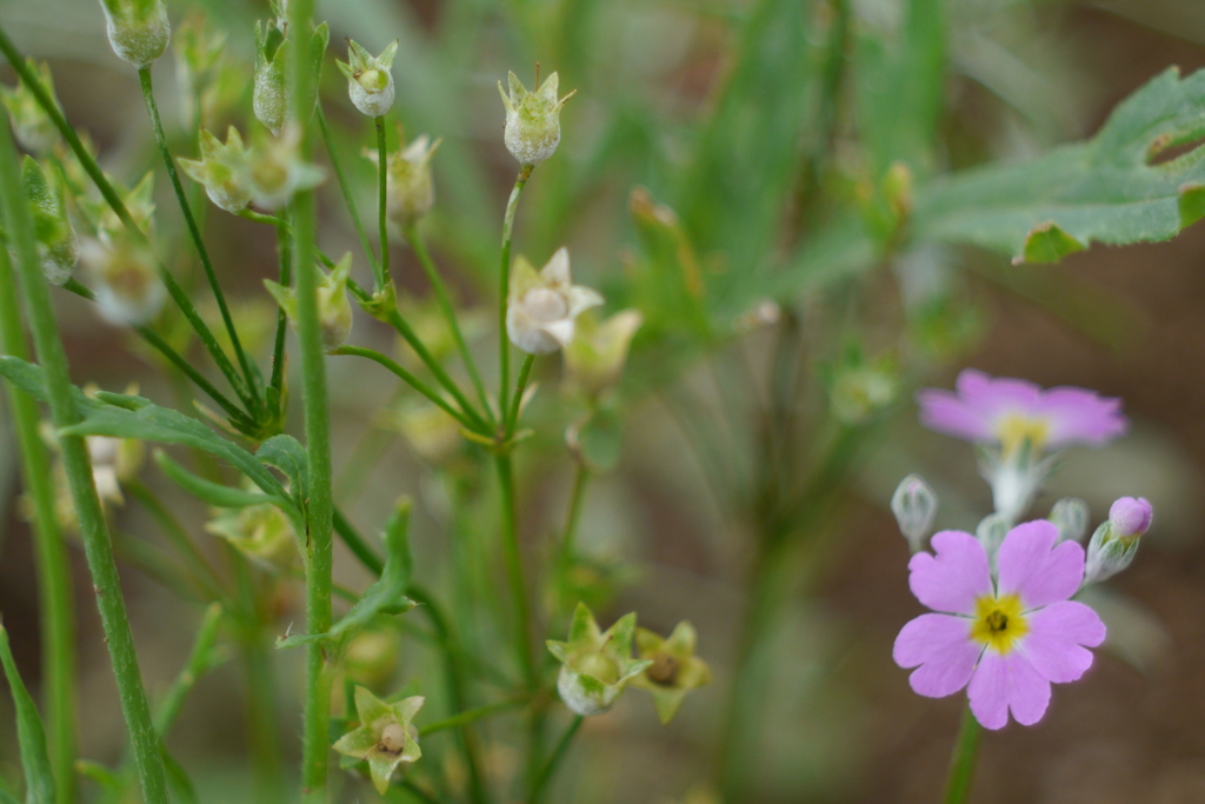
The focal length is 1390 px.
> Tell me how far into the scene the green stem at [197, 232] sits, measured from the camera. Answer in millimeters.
~86 millimeters
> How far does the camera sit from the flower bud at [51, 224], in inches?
~3.1 inches
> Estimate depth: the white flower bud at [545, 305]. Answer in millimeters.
~88 millimeters
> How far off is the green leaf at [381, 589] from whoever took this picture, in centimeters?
~8.0 centimeters
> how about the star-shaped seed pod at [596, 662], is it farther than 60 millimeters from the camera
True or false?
true
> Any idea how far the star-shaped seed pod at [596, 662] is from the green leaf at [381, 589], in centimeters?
~1.8 centimeters
